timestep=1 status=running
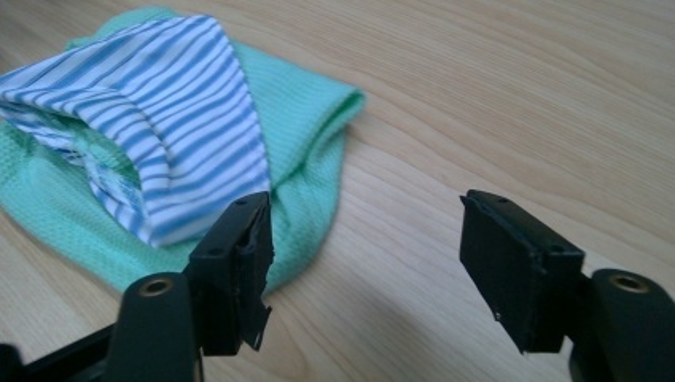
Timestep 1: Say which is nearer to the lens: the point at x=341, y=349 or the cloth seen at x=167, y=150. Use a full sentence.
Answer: In the depth comparison of the point at x=341, y=349 and the cloth seen at x=167, y=150, the closer one is the point at x=341, y=349.
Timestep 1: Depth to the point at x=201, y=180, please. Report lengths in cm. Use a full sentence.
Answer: The distance between the lens and the point at x=201, y=180 is 14.6 cm.
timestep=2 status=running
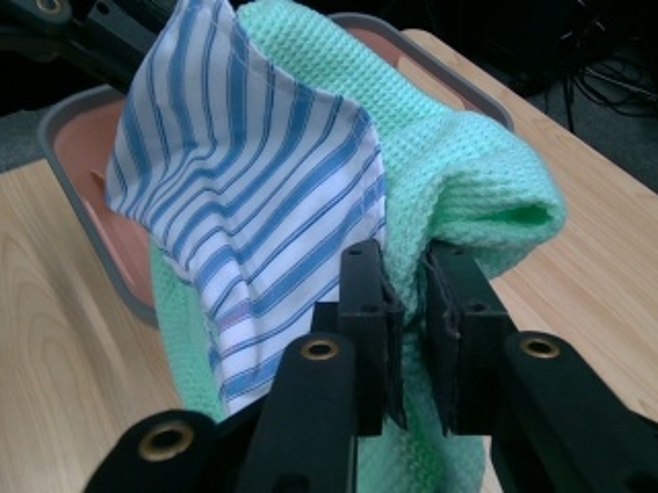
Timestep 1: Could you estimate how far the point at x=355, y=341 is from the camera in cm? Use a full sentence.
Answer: The point at x=355, y=341 has a depth from the camera of 12.8 cm.
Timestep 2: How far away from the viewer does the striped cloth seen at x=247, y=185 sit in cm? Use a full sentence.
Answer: The scene depth at the striped cloth seen at x=247, y=185 is 13.1 cm.
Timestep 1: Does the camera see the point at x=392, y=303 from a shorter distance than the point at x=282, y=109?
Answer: yes
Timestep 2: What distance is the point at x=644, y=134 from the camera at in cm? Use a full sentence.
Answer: From the lens, the point at x=644, y=134 is about 146.5 cm away.
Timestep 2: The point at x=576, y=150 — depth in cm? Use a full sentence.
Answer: The depth of the point at x=576, y=150 is 41.8 cm.
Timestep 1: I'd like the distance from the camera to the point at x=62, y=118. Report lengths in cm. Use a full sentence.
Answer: The depth of the point at x=62, y=118 is 15.6 cm.
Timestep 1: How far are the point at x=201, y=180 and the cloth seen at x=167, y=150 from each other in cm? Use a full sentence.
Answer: The Euclidean distance from the point at x=201, y=180 to the cloth seen at x=167, y=150 measures 2.2 cm.
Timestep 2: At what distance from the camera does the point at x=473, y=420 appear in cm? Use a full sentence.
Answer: The camera is separated from the point at x=473, y=420 by 7.3 cm.
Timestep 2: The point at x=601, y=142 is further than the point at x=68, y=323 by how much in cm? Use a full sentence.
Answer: Along the depth axis, the point at x=601, y=142 lies beyond the point at x=68, y=323 by 113.0 cm.
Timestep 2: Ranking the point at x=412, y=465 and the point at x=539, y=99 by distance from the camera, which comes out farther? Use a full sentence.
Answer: In terms of distance to the camera, between the point at x=412, y=465 and the point at x=539, y=99 the larger belongs to the point at x=539, y=99.
